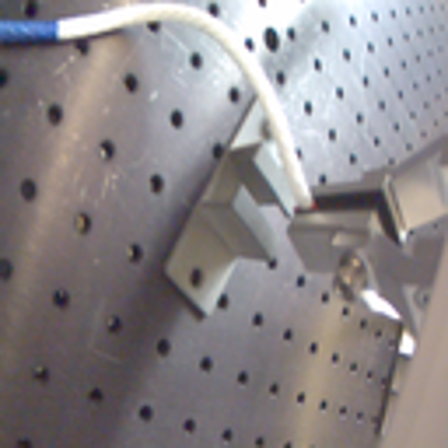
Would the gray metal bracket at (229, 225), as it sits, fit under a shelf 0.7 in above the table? no
